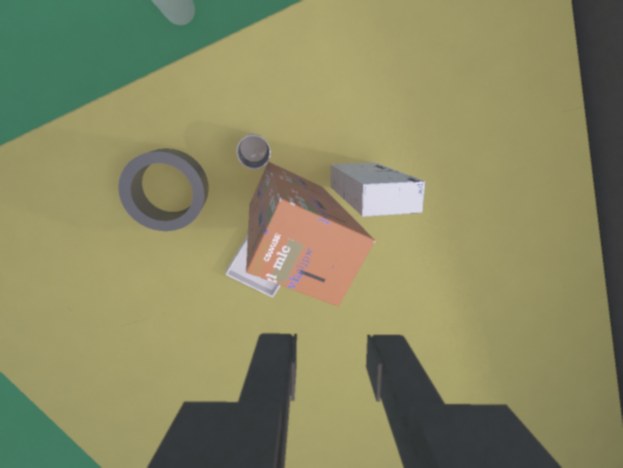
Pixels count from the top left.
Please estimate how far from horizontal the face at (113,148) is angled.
0°
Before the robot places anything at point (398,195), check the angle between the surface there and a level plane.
0°
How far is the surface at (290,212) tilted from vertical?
90°
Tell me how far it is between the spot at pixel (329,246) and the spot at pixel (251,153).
25 centimetres
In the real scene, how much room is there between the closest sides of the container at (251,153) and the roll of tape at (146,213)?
6 centimetres
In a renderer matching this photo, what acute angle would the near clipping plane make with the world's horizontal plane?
21°
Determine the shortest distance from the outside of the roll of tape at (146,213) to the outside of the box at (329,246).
6 centimetres
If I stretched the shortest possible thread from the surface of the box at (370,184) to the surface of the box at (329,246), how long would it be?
1 centimetre
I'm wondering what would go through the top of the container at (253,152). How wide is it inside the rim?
4 centimetres
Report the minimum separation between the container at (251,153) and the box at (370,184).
9 centimetres
